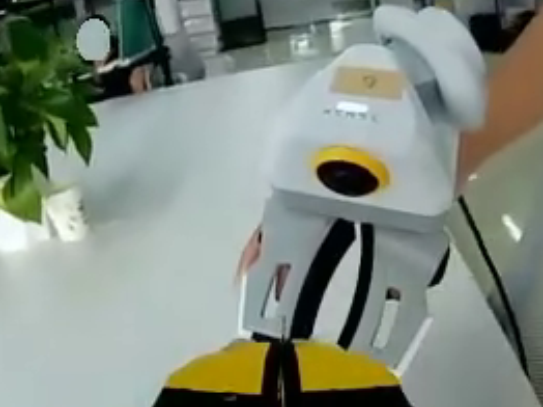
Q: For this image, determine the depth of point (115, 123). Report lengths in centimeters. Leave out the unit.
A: 131.7
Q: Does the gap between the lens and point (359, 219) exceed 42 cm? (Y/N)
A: N
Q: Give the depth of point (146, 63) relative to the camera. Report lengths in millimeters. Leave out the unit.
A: 1750
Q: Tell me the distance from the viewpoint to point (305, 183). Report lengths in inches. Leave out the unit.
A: 6.8
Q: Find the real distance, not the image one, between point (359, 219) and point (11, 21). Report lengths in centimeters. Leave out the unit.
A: 59.4
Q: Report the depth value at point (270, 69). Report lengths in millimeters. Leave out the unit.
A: 1675
